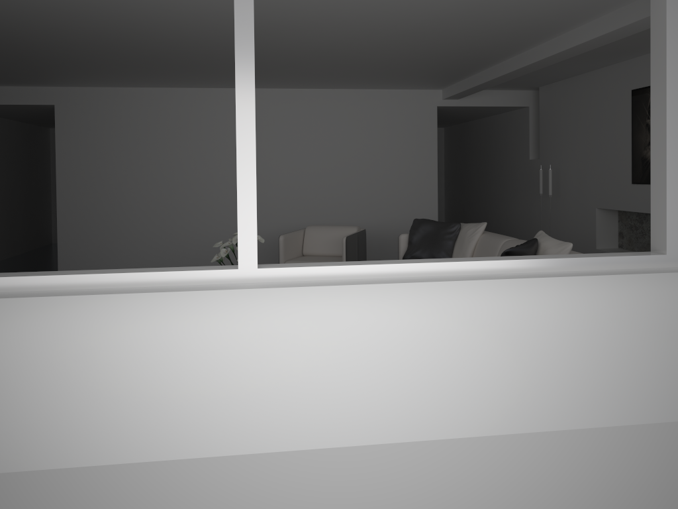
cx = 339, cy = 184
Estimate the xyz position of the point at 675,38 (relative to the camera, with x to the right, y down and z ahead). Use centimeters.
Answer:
(154, -67, 267)

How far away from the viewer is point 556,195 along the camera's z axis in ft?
25.7

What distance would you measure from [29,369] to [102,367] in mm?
313

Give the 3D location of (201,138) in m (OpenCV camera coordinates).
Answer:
(-1.87, -0.62, 7.95)

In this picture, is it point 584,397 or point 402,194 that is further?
point 402,194

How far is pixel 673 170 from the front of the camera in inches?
106

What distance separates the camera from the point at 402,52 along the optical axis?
5.75 m

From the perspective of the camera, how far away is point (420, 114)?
8352mm

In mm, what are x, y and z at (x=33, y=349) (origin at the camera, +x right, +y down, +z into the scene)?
(-1374, 742, 2621)

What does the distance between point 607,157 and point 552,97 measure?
151 cm

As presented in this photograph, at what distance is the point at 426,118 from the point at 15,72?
5229 millimetres

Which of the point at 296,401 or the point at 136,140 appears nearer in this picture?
the point at 296,401

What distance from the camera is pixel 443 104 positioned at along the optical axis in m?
8.40

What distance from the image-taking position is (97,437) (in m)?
2.66

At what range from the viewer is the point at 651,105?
2.78 meters

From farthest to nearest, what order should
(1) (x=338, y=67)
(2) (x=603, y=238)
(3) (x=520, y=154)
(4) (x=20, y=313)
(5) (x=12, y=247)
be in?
(5) (x=12, y=247) → (3) (x=520, y=154) → (2) (x=603, y=238) → (1) (x=338, y=67) → (4) (x=20, y=313)

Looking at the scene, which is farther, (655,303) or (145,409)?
(655,303)

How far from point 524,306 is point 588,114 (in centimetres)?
482

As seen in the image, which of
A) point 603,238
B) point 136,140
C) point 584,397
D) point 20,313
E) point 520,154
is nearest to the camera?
point 20,313

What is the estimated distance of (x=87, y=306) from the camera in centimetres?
265

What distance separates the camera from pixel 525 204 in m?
8.75

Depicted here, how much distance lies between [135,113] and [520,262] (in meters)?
6.45

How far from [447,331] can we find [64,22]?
3.64 m
